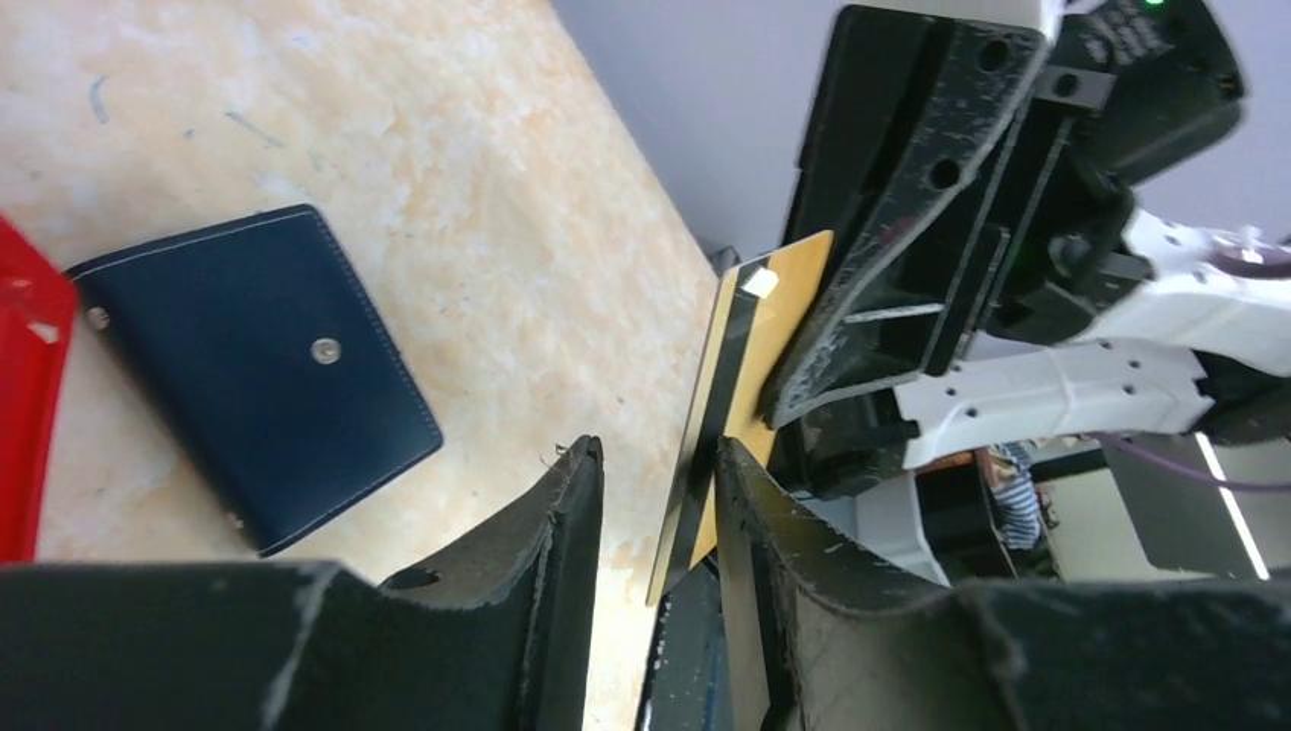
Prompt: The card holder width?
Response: Around 7.6 centimeters

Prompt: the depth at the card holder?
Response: Around 21.4 centimeters

